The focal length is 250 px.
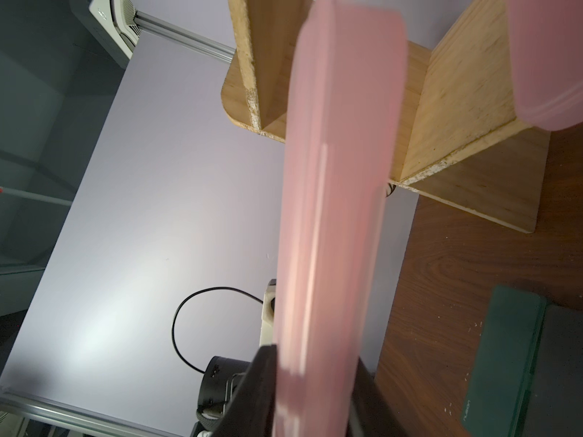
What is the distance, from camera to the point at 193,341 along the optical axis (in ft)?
2.23

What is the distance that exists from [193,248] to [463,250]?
65.8 centimetres

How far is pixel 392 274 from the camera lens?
0.71m

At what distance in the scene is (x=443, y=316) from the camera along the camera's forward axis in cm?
47.9

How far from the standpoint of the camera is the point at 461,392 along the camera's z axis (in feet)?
1.29

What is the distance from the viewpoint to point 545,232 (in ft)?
1.09

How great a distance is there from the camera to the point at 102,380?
0.66 meters

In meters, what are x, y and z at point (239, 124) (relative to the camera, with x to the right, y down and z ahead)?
(-0.068, -0.117, 0.328)

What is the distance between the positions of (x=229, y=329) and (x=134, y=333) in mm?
258

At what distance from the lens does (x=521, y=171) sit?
1.126 ft

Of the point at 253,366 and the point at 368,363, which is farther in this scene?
the point at 368,363

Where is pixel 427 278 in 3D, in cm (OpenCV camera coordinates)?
(31.9, 13.0, 56.3)

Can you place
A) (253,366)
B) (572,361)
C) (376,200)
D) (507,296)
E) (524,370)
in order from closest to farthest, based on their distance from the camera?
1. (376,200)
2. (253,366)
3. (572,361)
4. (524,370)
5. (507,296)

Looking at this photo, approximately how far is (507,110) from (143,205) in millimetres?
781

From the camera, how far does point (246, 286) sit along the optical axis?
70.0cm

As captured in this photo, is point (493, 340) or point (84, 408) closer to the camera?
point (493, 340)

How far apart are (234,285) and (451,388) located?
53.1cm
